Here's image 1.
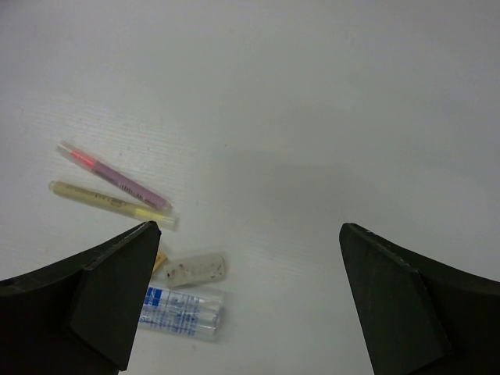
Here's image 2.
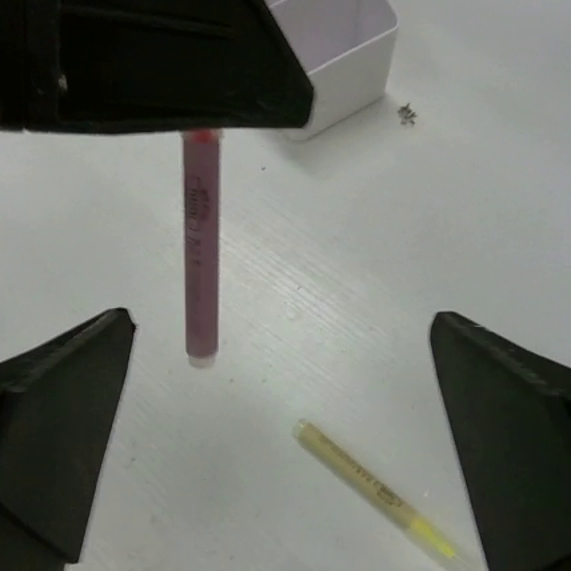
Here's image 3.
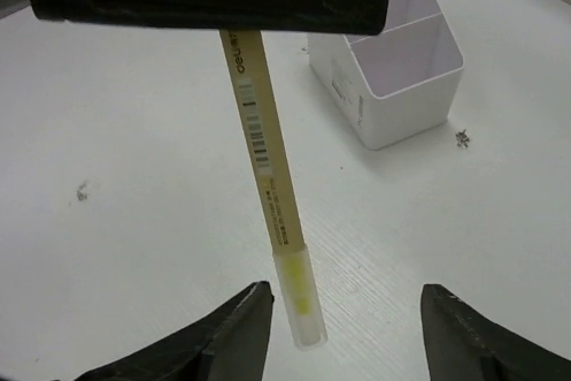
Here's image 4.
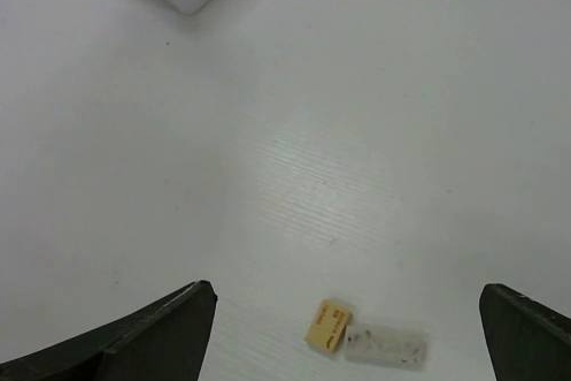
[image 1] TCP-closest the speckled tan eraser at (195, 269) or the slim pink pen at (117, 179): speckled tan eraser
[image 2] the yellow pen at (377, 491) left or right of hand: right
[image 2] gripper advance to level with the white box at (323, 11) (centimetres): 29.0
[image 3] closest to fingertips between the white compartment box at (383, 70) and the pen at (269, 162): pen
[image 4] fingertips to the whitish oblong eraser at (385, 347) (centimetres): 17.5
